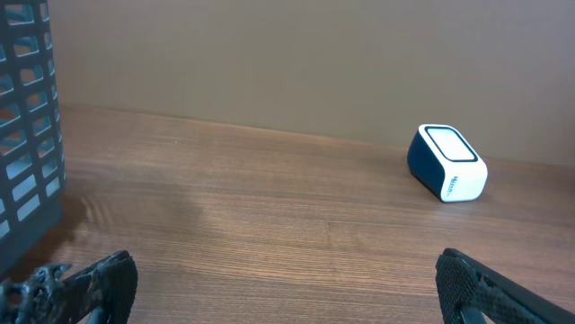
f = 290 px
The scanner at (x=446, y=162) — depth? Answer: 455 mm, roughly.
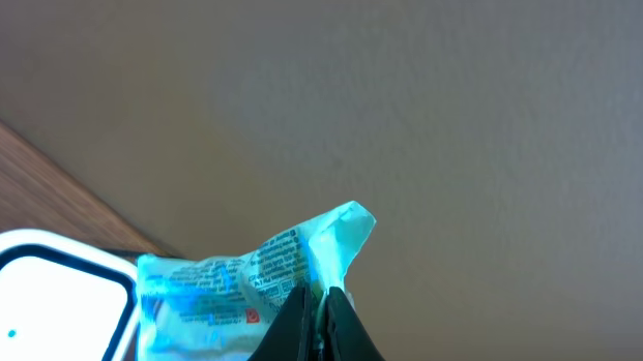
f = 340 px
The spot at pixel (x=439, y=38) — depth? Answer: 192 mm, roughly.
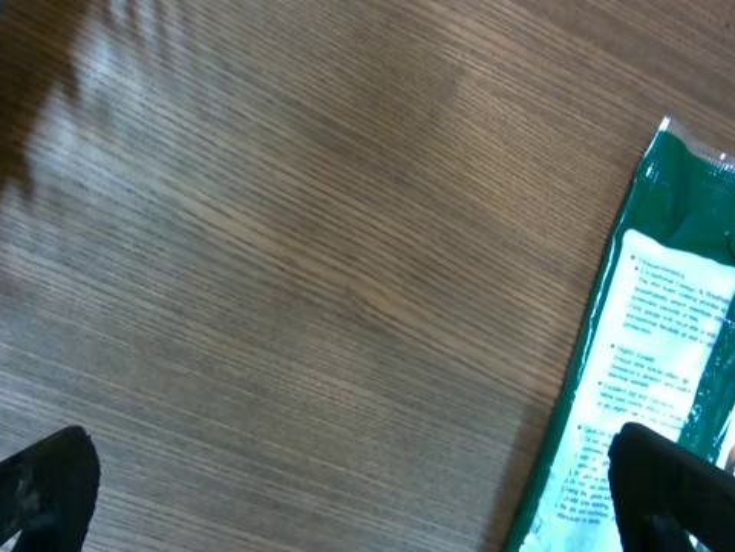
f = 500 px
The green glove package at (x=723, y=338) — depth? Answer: 206 mm, roughly.
